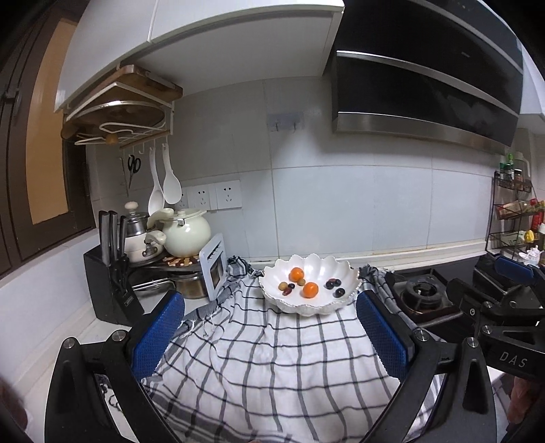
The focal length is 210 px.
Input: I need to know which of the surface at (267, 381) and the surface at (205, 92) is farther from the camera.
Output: The surface at (205, 92).
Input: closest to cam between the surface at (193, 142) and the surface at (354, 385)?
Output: The surface at (354, 385).
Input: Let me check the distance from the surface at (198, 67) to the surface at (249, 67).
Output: Roughly 141 mm.
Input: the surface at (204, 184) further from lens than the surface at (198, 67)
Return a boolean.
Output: True
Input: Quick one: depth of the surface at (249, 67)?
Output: Roughly 441 mm.
